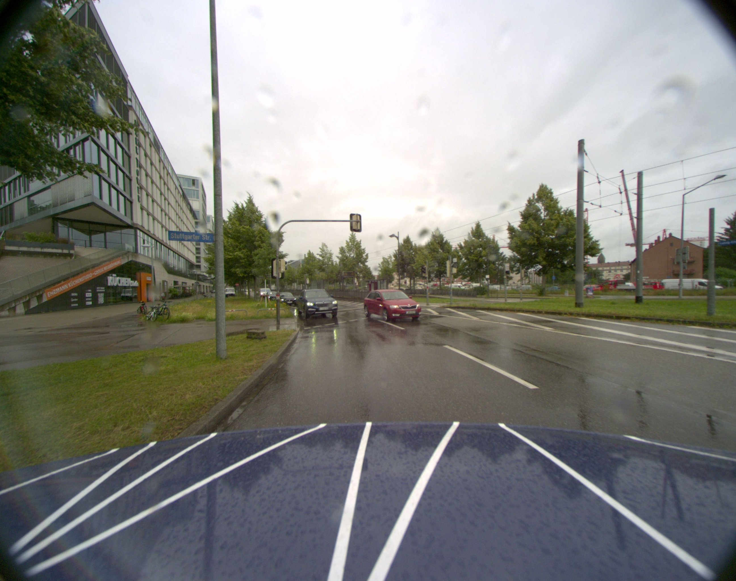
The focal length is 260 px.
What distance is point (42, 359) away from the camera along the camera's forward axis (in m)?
6.72

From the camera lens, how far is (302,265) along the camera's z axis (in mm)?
59113

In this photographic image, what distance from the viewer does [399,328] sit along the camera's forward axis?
34.4ft

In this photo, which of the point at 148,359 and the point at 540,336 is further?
the point at 540,336

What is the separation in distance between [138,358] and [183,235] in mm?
72554

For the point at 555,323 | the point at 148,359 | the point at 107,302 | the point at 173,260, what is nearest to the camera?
the point at 148,359

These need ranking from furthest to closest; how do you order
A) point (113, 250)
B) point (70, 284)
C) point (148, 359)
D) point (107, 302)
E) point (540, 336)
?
point (113, 250), point (107, 302), point (70, 284), point (540, 336), point (148, 359)

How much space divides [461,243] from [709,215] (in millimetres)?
36762

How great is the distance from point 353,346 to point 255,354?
2.66m

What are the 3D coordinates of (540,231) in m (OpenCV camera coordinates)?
(21.71, -7.90, 32.79)

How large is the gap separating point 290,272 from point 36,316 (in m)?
50.9

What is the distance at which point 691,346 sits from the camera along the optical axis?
5.99 m

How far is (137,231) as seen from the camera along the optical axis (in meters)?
34.3

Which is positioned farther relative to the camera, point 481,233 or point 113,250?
point 481,233

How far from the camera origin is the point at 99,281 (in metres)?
24.9

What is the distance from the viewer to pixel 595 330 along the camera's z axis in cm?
814

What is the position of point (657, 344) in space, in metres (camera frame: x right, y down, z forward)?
(6.97, 1.23, 6.25)

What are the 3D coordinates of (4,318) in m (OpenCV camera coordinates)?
(-21.70, 1.50, 15.35)

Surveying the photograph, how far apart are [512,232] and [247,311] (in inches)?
1399

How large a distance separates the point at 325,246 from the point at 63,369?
37.0 metres

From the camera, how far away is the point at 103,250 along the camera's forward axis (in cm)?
2935

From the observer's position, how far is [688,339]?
6.67 metres

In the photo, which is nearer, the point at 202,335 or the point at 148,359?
the point at 148,359
